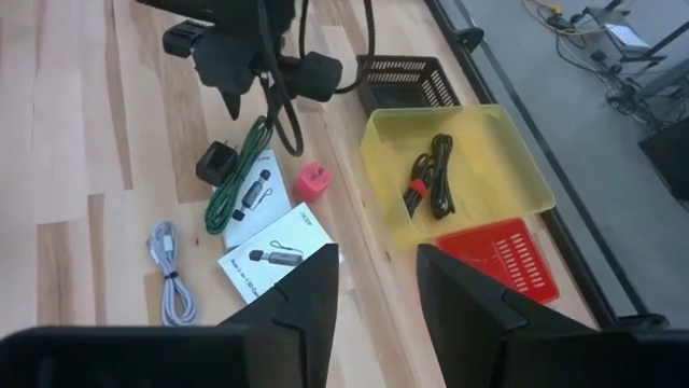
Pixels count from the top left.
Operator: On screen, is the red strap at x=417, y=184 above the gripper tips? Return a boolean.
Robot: True
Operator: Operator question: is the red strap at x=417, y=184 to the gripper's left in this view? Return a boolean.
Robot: False
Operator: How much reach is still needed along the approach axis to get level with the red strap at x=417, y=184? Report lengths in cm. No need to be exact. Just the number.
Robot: 36
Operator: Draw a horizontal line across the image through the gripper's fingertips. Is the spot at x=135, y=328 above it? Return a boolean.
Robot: False
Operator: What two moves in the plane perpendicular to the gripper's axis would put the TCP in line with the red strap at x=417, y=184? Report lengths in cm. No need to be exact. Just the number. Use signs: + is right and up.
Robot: (9, -10)
